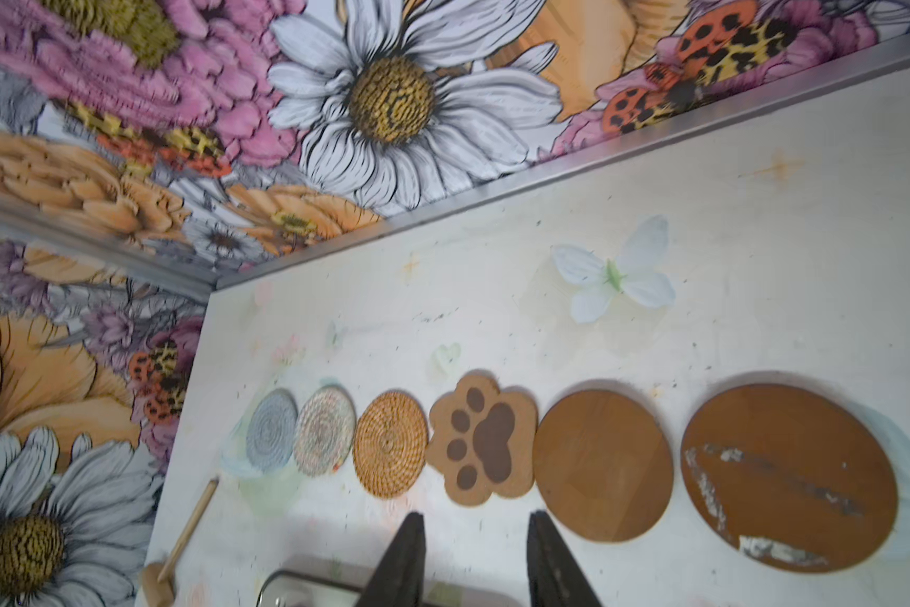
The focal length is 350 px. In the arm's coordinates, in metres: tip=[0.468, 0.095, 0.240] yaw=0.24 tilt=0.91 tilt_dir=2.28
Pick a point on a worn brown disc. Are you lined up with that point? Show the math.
Worn brown disc: at (788, 476)
Spot straight below the gripper: (611, 478)
Error right in the picture ≈ 0.110 m
Error up in the picture ≈ 0.004 m
Picture right, in the arm's axes = (cos(yaw), sin(yaw)) = (cos(0.24), sin(0.24)) = (0.971, 0.238)
Picture up, in the arm's axes = (-sin(yaw), cos(yaw)) = (-0.238, 0.971)
Move = error right × picture right + error up × picture up = 0.110 × (0.971, 0.238) + 0.004 × (-0.238, 0.971) = (0.106, 0.030) m
Goal = tip + move = (0.468, 0.095) + (0.106, 0.030) = (0.574, 0.125) m
Length of the move = √(0.106² + 0.030²) = 0.110 m
Lined up (within 0.02 m)? 0.110 ≥ 0.02, so no
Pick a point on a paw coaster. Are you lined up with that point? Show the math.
Paw coaster: at (483, 421)
Spot straight below the gripper: (611, 478)
Error right in the picture ≈ -0.115 m
Error up in the picture ≈ 0.046 m
Picture right, in the arm's axes = (cos(yaw), sin(yaw)) = (cos(0.24), sin(0.24)) = (0.971, 0.238)
Picture up, in the arm's axes = (-sin(yaw), cos(yaw)) = (-0.238, 0.971)
Move = error right × picture right + error up × picture up = -0.115 × (0.971, 0.238) + 0.046 × (-0.238, 0.971) = (-0.123, 0.017) m
Goal = tip + move = (0.468, 0.095) + (-0.123, 0.017) = (0.345, 0.112) m
Length of the move = √((-0.123)² + 0.017²) = 0.124 m
Lined up (within 0.02 m)? 0.124 ≥ 0.02, so no
